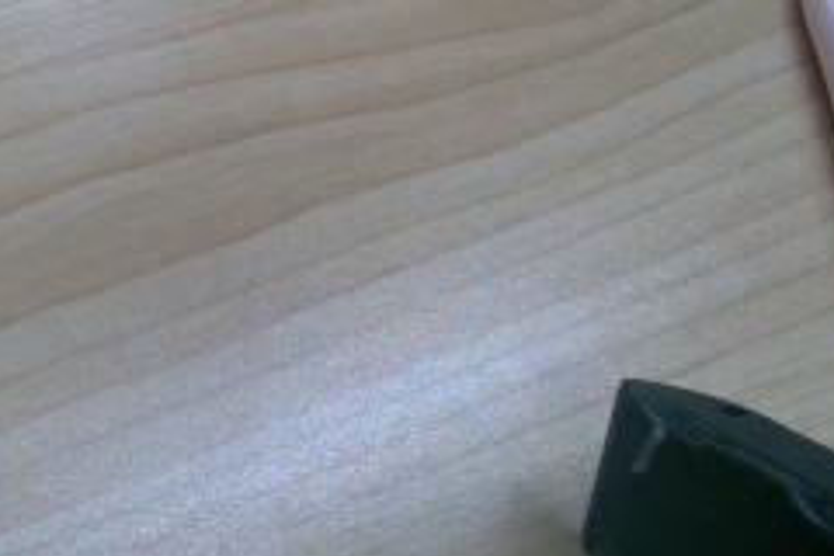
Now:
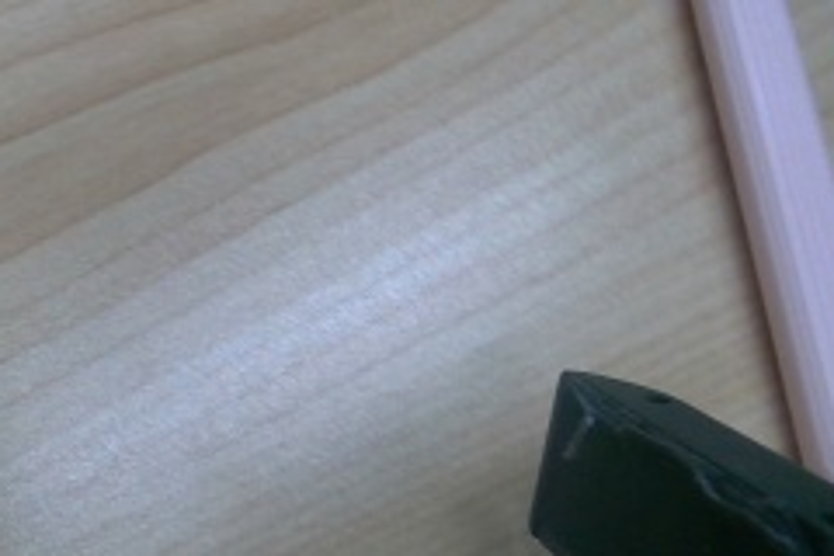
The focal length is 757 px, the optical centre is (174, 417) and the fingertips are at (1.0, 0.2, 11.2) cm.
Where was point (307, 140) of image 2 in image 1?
[423, 207]
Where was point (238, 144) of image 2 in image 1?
[350, 202]
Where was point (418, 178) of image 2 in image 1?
[538, 258]
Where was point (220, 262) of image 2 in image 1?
[323, 320]
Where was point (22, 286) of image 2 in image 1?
[110, 321]
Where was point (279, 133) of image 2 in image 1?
[394, 197]
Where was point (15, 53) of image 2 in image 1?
[126, 91]
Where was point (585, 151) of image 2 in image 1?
[719, 249]
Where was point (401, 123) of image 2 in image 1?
[522, 200]
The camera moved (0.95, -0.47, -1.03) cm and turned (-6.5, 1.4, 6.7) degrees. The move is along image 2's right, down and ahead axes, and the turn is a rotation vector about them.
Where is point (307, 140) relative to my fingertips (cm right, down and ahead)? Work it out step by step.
Match in image 1: (423, 207)
Lens distortion: small
Corrected for the turn = (423, 207) rotated by (6.5, -1.4, -6.7) degrees = (380, 85)
Parallax in x = 380 − 307 = 73 px
Pixels from centre = 380 − 174 = 206 px
Depth = (focal length × move right − pixels from centre × move ahead) ÷ parallax = (757 × 0.95 − 206 × (-1.03)) ÷ 73 = (719.15 − (-212.18)) ÷ 73 = 931.33 ÷ 73 = 12.8 cm
Right of the camera = (x − centre x) × depth ÷ focal length = (307 − 174) × 12.8 ÷ 757 = 2.2 cm
Down from the camera = (y − centre y) × depth ÷ focal length = (140 − 417) × 12.8 ÷ 757 = -4.7 cm
From the fingertips = (right, down, depth) − fingertips = (2.2, -4.7, 12.8) − (1.0, 0.2, 11.2) = (1.2, -4.9, 1.6) cm
Between the fingers? no
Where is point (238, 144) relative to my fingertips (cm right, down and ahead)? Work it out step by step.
Match in image 1: (350, 202)
Lens distortion: small
Corrected for the turn = (350, 202) rotated by (6.5, -1.4, -6.7) degrees = (305, 88)
Parallax in x = 305 − 238 = 67 px
Pixels from centre = 305 − 174 = 131 px
Depth = (focal length × move right − pixels from centre × move ahead) ÷ parallax = (757 × 0.95 − 131 × (-1.03)) ÷ 67 = (719.15 − (-134.93)) ÷ 67 = 854.08 ÷ 67 = 12.7 cm
Right of the camera = (x − centre x) × depth ÷ focal length = (238 − 174) × 12.7 ÷ 757 = 1.1 cm
Down from the camera = (y − centre y) × depth ÷ focal length = (144 − 417) × 12.7 ÷ 757 = -4.6 cm
From the fingertips = (right, down, depth) − fingertips = (1.1, -4.6, 12.7) − (1.0, 0.2, 11.2) = (0.1, -4.8, 1.5) cm
Between the fingers? no
